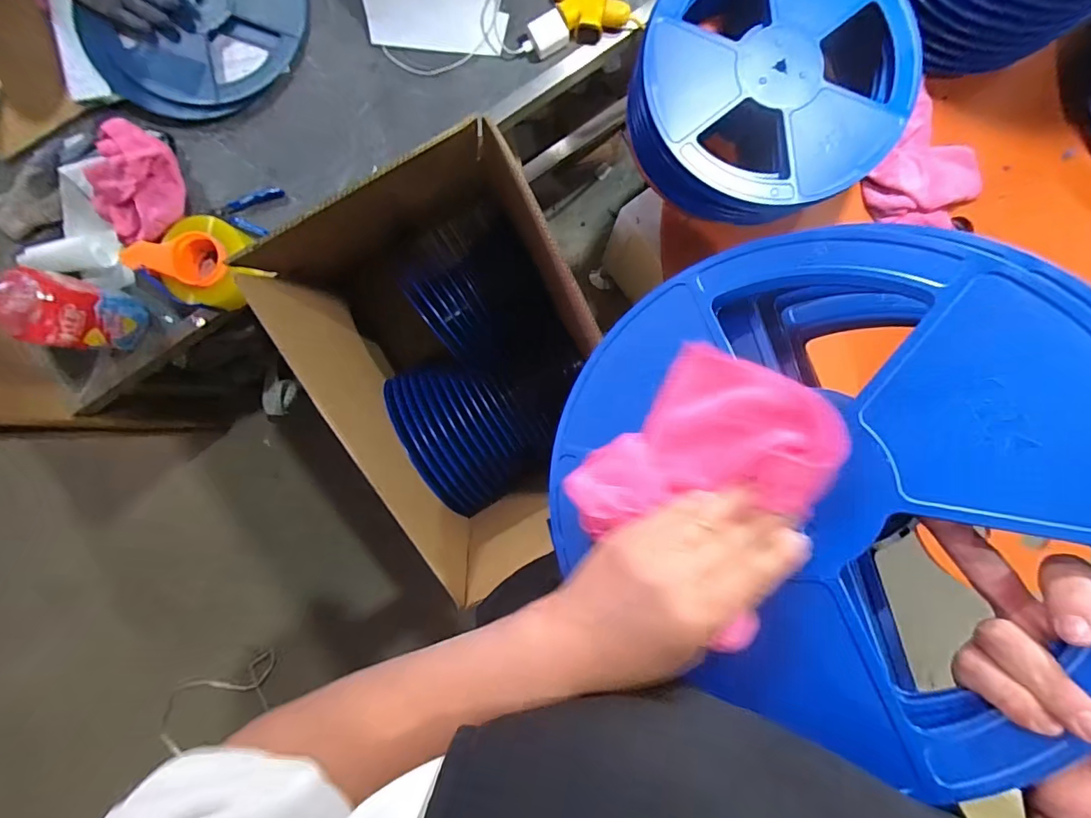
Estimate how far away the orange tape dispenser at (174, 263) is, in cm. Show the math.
Opposite edges: (129, 246), (226, 274)
Actual size ≈ 15.2 cm
Apparent size = √((226 - 129)² + (274 - 246)²) = 101 px
Focal length ≈ 470 px
Distance = focal length · actual size / apparent size = 470 · 15.2 / 101 = 70.7 cm
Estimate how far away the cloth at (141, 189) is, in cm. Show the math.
Opposite edges: (126, 119), (126, 245)
Actual size ≈ 18.8 cm
Apparent size = 245 - 119 = 126 px
Distance = focal length · actual size / apparent size = 470 · 18.8 / 126 = 70.1 cm
